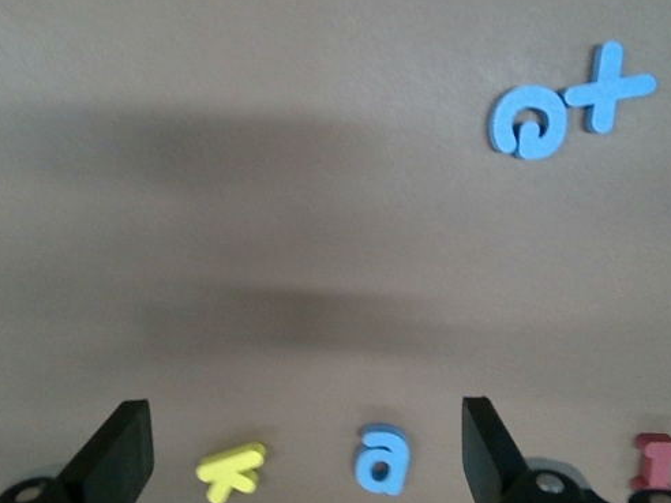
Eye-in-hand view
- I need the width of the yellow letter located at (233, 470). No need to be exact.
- 22 millimetres
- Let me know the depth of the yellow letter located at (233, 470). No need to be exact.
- 256 millimetres
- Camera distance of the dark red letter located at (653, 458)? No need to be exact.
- 252 millimetres
